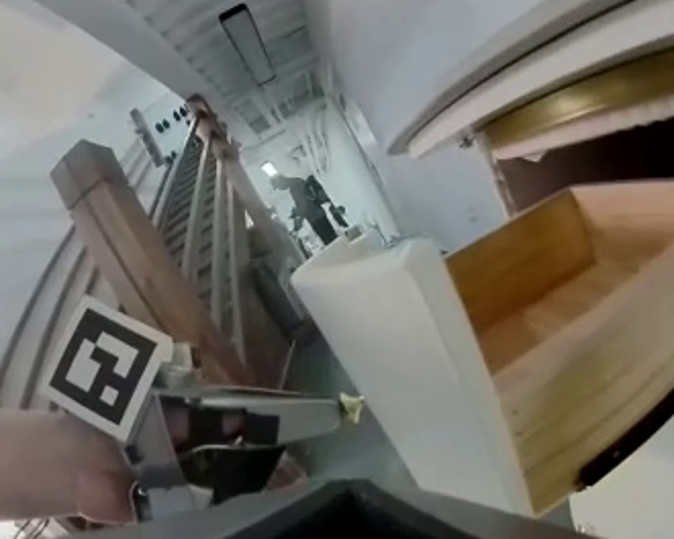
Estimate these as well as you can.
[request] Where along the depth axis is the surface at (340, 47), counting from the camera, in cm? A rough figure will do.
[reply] 229 centimetres
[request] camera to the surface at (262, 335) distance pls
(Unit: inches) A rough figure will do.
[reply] 69 inches
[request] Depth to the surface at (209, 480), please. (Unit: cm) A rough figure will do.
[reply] 17 centimetres
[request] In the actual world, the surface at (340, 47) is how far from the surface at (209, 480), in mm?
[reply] 2875 millimetres
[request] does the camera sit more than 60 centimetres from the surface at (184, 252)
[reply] yes
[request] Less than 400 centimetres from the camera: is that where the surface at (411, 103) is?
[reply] yes
